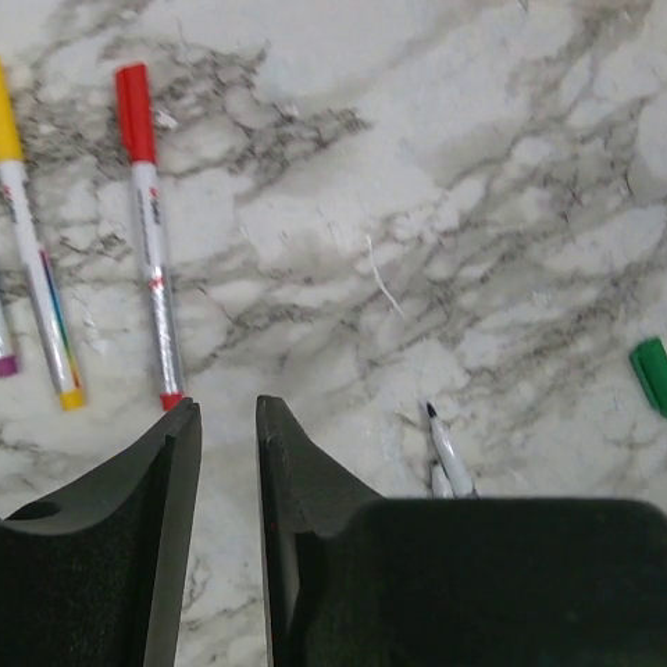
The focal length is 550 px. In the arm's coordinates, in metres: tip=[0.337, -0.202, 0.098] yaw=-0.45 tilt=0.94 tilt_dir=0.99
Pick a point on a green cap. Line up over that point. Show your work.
Green cap: at (648, 357)
Going straight down, the gripper lands at: (201, 395)
Offset right in the image ≈ 0.216 m
Offset up in the image ≈ 0.015 m
Image right, in the arm's axes = (cos(yaw), sin(yaw)) = (cos(-0.45), sin(-0.45)) = (0.900, -0.435)
Image up, in the arm's axes = (-sin(yaw), cos(yaw)) = (0.435, 0.900)
Move = offset right · image right + offset up · image up = 0.216 · (0.900, -0.435) + 0.015 · (0.435, 0.900) = (0.201, -0.080) m
New position = tip + move = (0.337, -0.202) + (0.201, -0.080) = (0.538, -0.282) m
Length of the move = √(0.201² + (-0.080)²) = 0.216 m
Lined up before moving (within 0.02 m)? 0.216 ≥ 0.02, so no
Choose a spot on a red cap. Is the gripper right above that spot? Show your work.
Red cap: at (132, 86)
Going straight down, the gripper lands at: (201, 395)
Offset right in the image ≈ -0.029 m
Offset up in the image ≈ 0.124 m
Image right, in the arm's axes = (cos(yaw), sin(yaw)) = (cos(-0.45), sin(-0.45)) = (0.900, -0.435)
Image up, in the arm's axes = (-sin(yaw), cos(yaw)) = (0.435, 0.900)
Move = offset right · image right + offset up · image up = -0.029 · (0.900, -0.435) + 0.124 · (0.435, 0.900) = (0.028, 0.124) m
New position = tip + move = (0.337, -0.202) + (0.028, 0.124) = (0.365, -0.078) m
Length of the move = √(0.028² + 0.124²) = 0.127 m
Lined up (within 0.02 m)? 0.127 ≥ 0.02, so no
